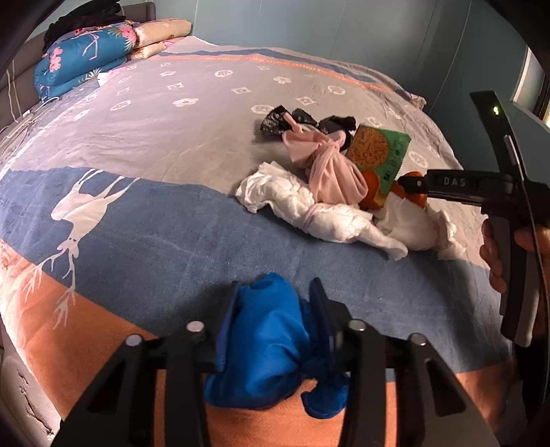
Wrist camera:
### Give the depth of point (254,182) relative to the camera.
Roughly 176 millimetres from the viewpoint.

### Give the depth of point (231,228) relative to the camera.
Roughly 157 millimetres from the viewpoint.

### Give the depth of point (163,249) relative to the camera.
Roughly 134 millimetres from the viewpoint.

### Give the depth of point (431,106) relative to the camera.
Roughly 1071 millimetres from the viewpoint.

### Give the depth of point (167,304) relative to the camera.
Roughly 112 millimetres from the viewpoint.

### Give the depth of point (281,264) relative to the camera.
Roughly 145 millimetres from the viewpoint.

